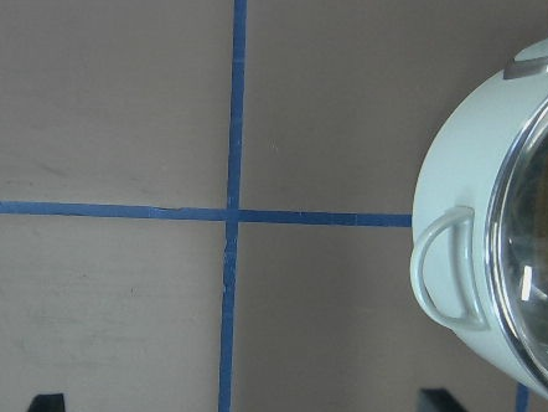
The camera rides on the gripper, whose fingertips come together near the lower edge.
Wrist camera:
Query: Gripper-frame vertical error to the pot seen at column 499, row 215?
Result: Up: 3.2 cm.
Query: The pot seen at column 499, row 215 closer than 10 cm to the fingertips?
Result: No.
